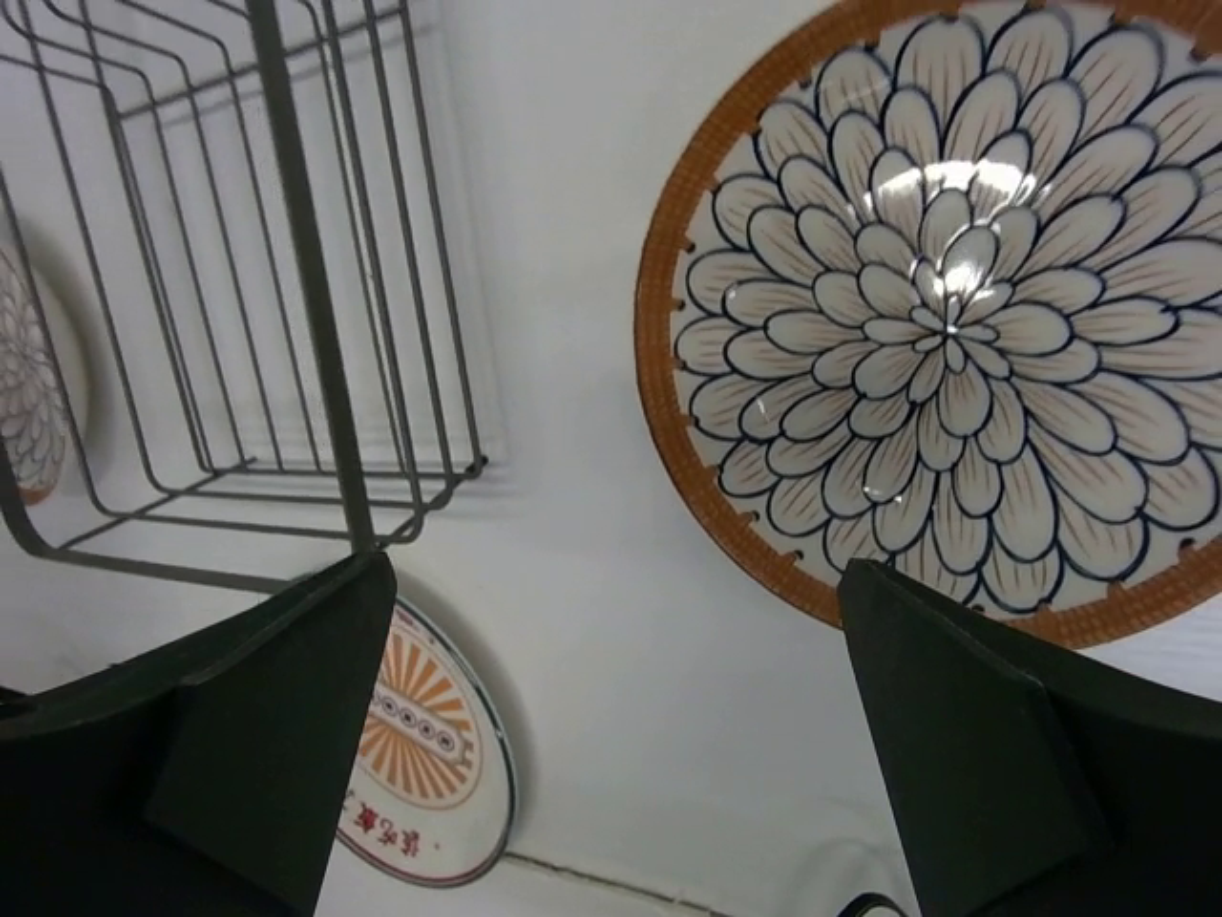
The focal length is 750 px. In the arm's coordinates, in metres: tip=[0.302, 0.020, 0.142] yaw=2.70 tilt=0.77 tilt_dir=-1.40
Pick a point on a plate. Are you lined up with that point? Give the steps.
Plate: at (930, 285)
Where the gripper would land if lowered straight down: (811, 436)
Error right in the image ≈ 0.037 m
Error up in the image ≈ 0.054 m
Image right, in the arm's axes = (cos(yaw), sin(yaw)) = (cos(2.70), sin(2.70)) = (-0.904, 0.427)
Image up, in the arm's axes = (-sin(yaw), cos(yaw)) = (-0.427, -0.904)
Move = error right × image right + error up × image up = 0.037 × (-0.904, 0.427) + 0.054 × (-0.427, -0.904) = (-0.057, -0.033) m
Goal = tip + move = (0.302, 0.020) + (-0.057, -0.033) = (0.245, -0.013) m
Length of the move = √((-0.057)² + (-0.033)²) = 0.066 m
Lined up (within 0.02 m)? 0.066 ≥ 0.02, so no
